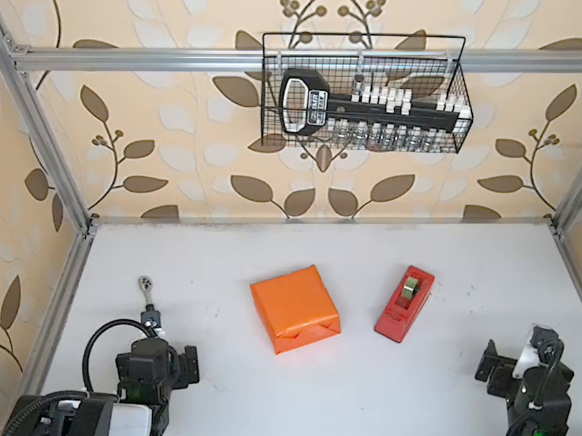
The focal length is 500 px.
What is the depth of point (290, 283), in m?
1.014
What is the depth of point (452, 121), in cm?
85.9
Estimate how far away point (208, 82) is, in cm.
98.0
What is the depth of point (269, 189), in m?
1.194
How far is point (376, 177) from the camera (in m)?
1.159
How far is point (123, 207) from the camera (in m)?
1.233
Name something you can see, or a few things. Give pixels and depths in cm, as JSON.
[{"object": "black socket set holder", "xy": [306, 102], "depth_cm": 85.2}]
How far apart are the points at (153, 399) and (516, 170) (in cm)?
91.2
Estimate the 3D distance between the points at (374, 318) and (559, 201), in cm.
57.1
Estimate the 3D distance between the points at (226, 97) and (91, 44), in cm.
26.5
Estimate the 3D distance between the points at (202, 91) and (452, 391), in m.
0.765
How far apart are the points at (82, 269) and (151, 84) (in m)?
0.447
